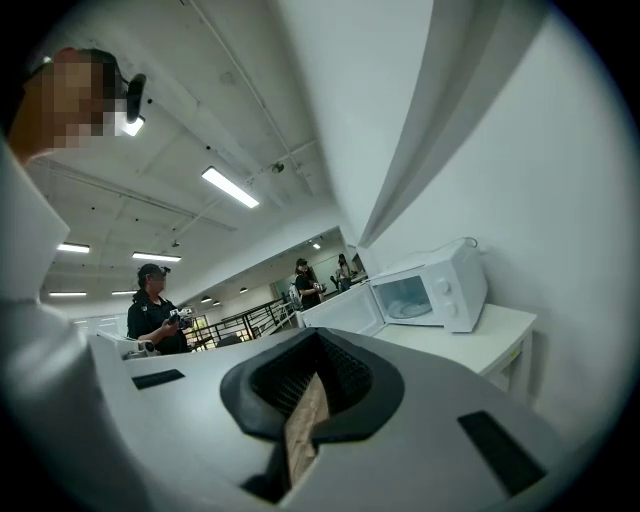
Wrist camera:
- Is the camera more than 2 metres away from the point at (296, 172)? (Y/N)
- Y
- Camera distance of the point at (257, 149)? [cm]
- 207.2 centimetres
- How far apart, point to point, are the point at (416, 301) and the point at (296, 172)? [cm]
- 309.7 centimetres
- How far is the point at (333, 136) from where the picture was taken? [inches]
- 48.4 inches
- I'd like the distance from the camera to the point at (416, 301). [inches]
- 27.3 inches
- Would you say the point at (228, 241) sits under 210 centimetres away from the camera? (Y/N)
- N
